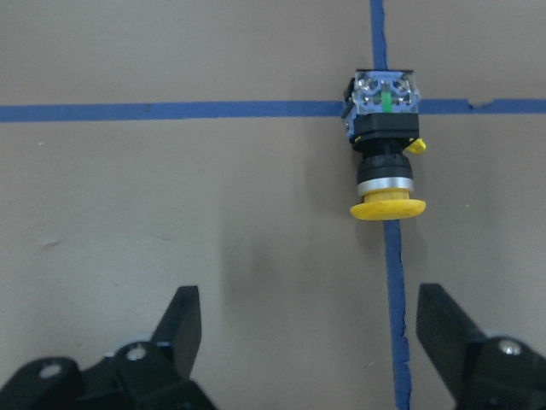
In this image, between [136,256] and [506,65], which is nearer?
[136,256]

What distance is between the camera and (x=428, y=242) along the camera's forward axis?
23.4 centimetres

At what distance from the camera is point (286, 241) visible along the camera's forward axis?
22.7 centimetres

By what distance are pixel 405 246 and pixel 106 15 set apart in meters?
0.22

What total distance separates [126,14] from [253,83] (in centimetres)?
8.5

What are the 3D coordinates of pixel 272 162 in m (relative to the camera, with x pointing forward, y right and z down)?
(0.232, -0.004, -0.024)

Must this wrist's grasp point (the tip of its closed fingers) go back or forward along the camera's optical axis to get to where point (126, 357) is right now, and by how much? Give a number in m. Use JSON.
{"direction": "back", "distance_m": 0.060}

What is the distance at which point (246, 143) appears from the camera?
9.12 inches

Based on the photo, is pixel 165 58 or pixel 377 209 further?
pixel 165 58

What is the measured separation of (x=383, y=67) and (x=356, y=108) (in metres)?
0.05

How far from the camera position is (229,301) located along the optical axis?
22.0 centimetres

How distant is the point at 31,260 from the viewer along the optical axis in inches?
8.40

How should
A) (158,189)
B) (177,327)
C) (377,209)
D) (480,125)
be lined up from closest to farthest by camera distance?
1. (177,327)
2. (377,209)
3. (158,189)
4. (480,125)

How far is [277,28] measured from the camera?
0.794 ft

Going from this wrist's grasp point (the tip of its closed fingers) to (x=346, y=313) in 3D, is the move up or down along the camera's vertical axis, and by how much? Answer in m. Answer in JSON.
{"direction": "down", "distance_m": 0.023}

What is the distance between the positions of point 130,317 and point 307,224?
10.9 centimetres

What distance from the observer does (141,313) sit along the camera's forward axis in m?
0.21

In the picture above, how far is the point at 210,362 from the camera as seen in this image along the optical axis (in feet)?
0.70

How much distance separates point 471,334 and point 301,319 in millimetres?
121

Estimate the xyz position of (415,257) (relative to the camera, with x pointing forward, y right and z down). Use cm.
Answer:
(23.2, 7.9, 3.1)

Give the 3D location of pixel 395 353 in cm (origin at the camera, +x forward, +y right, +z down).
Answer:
(22.4, 6.5, 8.4)

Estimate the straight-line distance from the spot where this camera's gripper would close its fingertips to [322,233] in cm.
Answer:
7.4

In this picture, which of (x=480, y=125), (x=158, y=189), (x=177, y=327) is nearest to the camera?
(x=177, y=327)

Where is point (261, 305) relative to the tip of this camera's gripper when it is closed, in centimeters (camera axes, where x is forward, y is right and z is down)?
(6.2, -2.2, 1.8)

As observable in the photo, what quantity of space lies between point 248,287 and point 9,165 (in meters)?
0.15

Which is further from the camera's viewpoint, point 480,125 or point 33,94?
point 480,125

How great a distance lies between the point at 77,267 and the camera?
21.5cm
